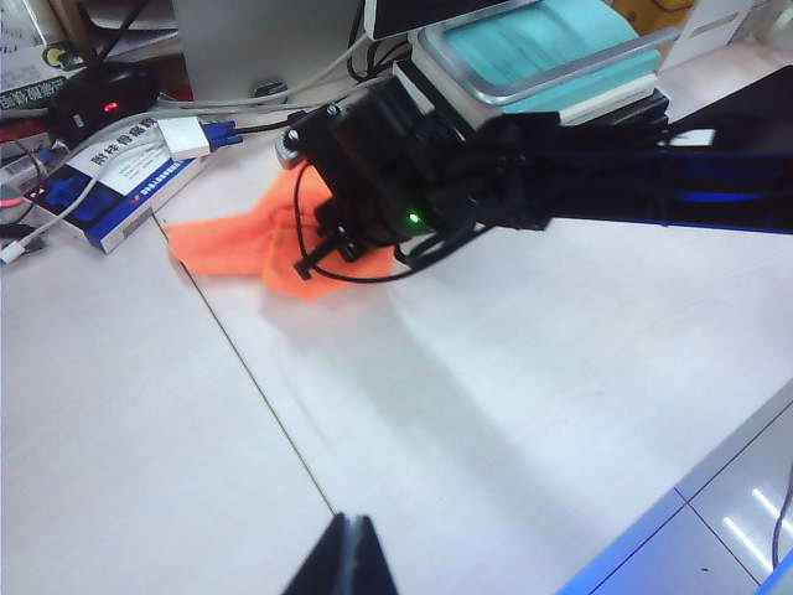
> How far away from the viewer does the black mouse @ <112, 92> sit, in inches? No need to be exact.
~23 in
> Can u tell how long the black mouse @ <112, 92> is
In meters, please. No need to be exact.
~0.11 m
